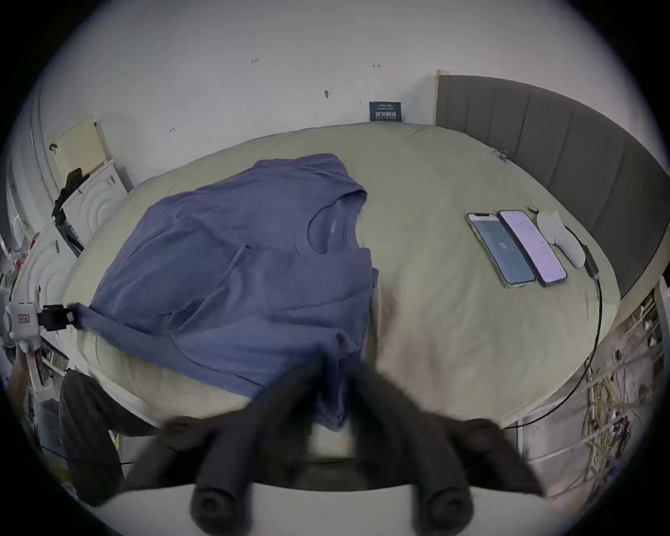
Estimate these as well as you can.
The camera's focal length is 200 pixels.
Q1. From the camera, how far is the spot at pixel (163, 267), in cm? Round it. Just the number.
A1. 22

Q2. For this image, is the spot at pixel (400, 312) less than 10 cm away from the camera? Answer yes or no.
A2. no

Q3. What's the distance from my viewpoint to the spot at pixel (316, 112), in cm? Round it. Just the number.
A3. 84

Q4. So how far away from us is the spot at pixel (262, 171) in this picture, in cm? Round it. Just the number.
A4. 40

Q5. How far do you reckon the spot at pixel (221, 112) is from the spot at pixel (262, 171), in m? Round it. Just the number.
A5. 0.88

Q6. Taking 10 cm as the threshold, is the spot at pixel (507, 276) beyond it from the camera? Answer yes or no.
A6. yes

